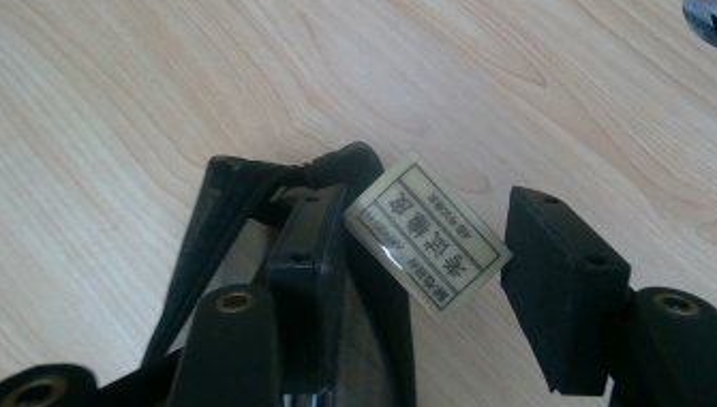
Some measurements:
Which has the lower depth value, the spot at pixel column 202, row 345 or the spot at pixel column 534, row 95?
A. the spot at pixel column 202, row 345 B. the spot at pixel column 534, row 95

A

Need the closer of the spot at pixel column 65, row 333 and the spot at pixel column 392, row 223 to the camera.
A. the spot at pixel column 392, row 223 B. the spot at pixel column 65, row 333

A

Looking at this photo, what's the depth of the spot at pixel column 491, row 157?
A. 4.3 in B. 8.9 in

B

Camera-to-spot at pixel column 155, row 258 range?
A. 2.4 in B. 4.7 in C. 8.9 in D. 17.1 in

C

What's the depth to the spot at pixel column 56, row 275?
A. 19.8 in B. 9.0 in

B

